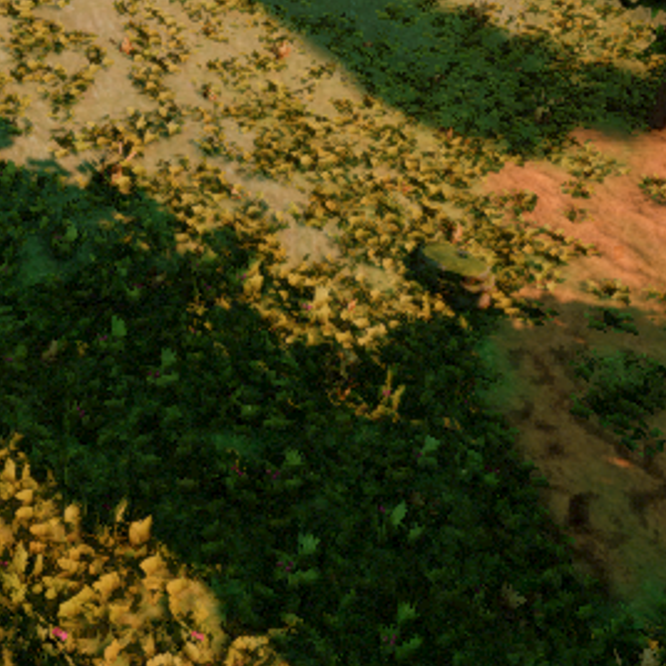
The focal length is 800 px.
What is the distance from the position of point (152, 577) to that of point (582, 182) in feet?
46.2

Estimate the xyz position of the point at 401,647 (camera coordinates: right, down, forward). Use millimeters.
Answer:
(615, 3204, 9298)

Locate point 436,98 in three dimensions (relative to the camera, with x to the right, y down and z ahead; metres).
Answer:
(2.68, -6.33, 21.15)

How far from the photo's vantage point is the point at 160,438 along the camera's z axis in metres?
10.7

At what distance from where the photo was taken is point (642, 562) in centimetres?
1193

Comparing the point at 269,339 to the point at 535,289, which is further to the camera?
the point at 535,289

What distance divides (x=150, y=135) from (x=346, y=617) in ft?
31.4

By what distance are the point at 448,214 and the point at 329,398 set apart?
21.9 ft

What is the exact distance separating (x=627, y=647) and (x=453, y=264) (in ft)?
22.2

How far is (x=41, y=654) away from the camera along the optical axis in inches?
307

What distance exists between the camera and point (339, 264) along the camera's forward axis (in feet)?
49.7

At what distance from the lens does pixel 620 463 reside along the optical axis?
43.3 ft

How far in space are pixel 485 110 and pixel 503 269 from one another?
641 centimetres

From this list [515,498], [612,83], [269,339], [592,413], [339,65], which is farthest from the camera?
[612,83]

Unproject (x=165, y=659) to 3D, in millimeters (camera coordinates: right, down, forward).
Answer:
(-1786, 3265, 8647)

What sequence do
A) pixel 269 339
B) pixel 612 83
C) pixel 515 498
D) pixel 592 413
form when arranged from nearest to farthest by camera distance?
pixel 515 498 → pixel 269 339 → pixel 592 413 → pixel 612 83

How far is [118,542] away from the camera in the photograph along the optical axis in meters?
9.46

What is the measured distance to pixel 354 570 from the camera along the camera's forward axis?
33.5ft

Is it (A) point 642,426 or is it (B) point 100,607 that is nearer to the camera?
(B) point 100,607

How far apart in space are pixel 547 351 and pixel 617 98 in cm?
1061

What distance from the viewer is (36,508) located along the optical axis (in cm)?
939

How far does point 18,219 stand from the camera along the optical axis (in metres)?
12.4
